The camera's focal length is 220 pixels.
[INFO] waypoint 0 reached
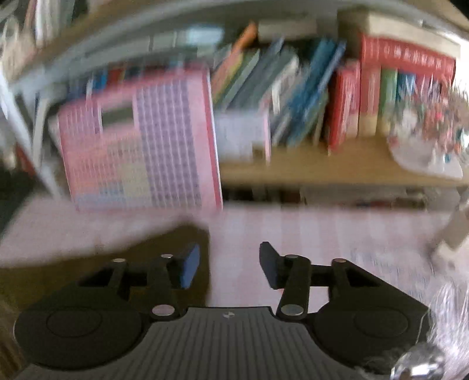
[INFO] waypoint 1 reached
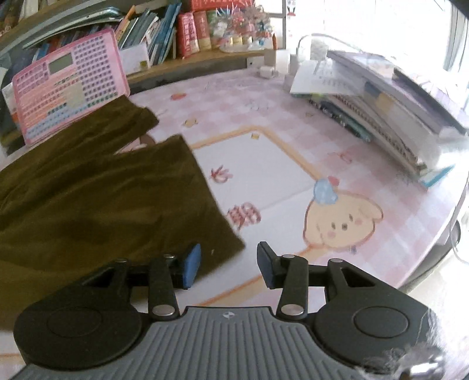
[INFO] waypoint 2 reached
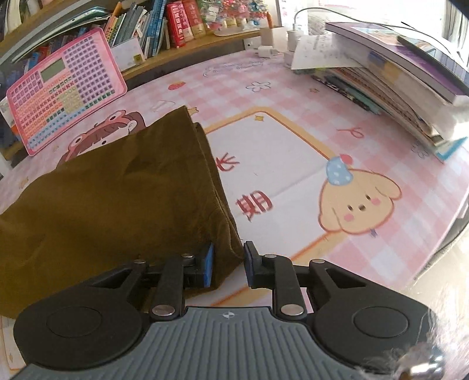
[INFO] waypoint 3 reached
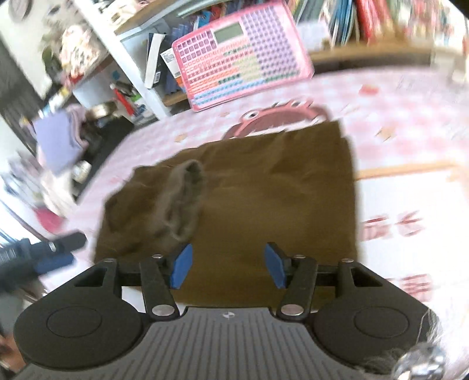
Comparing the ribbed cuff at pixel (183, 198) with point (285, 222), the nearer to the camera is point (285, 222).
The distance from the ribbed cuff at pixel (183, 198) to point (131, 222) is 7.4 cm.
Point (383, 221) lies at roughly 17.0 cm from the camera.
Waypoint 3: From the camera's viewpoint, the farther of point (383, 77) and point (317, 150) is point (383, 77).
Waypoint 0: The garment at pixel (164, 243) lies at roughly 30.0 cm from the camera.
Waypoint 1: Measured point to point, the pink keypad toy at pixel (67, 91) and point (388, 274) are 67.0 cm apart.
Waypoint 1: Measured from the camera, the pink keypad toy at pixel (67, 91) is 38.5 cm away.
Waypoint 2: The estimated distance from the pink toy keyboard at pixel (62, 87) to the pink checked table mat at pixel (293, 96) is 51.4 cm.
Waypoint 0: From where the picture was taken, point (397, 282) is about 18.9 cm away.
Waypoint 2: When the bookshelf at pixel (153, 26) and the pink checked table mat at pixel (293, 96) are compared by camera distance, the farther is the bookshelf.
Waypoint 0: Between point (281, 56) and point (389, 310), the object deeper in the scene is point (281, 56).
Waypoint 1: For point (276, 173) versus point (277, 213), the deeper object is point (276, 173).
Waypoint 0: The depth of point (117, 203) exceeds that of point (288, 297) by 28.5 cm.
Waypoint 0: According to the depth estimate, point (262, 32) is 25.4 cm from the camera.
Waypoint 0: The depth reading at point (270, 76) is 27.2 cm.
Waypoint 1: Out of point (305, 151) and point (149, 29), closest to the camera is point (305, 151).
